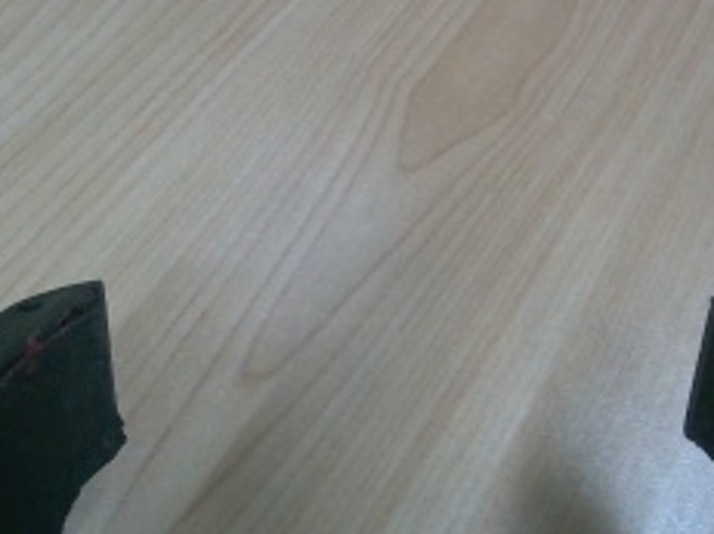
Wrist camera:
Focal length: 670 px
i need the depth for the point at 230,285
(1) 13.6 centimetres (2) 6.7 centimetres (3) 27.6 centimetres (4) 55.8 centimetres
1
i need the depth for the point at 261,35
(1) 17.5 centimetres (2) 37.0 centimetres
1
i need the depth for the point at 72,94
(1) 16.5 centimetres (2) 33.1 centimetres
1
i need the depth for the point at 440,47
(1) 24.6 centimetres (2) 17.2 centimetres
2
